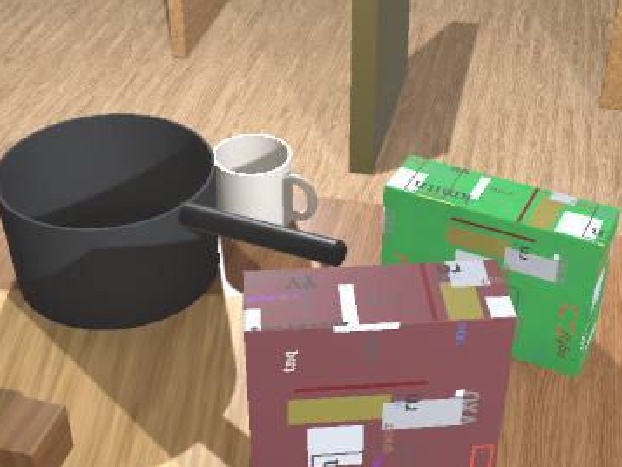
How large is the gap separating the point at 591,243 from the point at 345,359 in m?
0.27

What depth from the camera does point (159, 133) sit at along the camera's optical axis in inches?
42.25

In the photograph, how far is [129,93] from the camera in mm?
2878

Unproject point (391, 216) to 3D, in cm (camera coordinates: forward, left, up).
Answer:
(92.2, -7.0, 1.4)

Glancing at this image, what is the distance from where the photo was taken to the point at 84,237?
916mm

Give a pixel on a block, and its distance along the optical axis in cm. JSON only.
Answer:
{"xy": [28, 445], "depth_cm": 80.7}

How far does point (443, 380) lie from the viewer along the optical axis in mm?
704

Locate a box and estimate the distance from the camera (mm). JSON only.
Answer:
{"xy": [525, 239], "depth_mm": 869}

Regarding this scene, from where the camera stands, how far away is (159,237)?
93.8 cm

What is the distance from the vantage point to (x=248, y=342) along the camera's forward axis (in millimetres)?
671

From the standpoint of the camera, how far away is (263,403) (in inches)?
27.72

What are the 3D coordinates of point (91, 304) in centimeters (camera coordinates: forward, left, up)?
(96.2, 19.6, -6.3)

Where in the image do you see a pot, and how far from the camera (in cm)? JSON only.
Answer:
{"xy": [119, 190], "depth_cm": 112.0}

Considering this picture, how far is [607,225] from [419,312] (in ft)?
0.85

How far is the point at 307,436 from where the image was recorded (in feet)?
2.38
